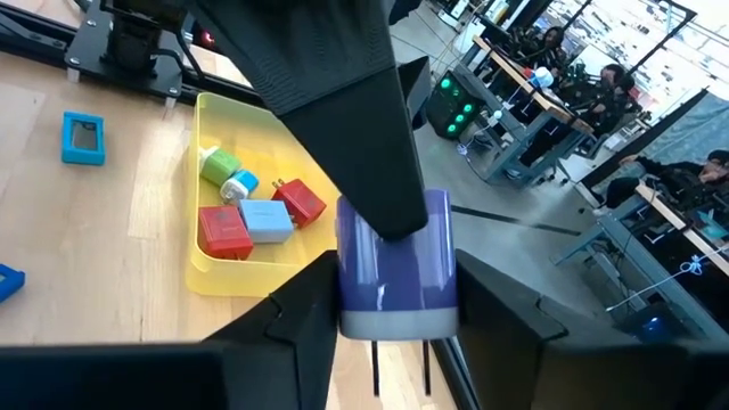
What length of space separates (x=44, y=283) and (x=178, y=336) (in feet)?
0.353

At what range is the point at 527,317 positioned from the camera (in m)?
0.066

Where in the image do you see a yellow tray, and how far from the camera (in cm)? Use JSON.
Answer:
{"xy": [222, 279], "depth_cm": 33.0}

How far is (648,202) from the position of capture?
98.11 inches

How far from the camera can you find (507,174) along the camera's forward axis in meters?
3.472

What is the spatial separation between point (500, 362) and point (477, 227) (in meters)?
2.720

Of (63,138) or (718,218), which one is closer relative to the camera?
(63,138)

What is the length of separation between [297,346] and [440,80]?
392.9 centimetres

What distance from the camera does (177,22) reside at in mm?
452

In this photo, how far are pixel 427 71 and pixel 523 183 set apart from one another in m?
3.814

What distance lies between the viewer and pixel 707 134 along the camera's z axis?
3919 mm

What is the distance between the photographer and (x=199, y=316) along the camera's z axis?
1.087 ft

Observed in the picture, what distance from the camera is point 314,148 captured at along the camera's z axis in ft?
0.266

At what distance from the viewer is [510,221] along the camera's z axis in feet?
9.978

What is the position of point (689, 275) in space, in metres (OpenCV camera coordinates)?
(2.018, 0.446, 2.266)

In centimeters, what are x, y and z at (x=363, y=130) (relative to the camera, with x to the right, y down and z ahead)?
(0.0, -1.6, 8.0)

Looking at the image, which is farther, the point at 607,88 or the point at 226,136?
the point at 607,88

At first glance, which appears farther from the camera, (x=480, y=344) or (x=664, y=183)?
(x=664, y=183)
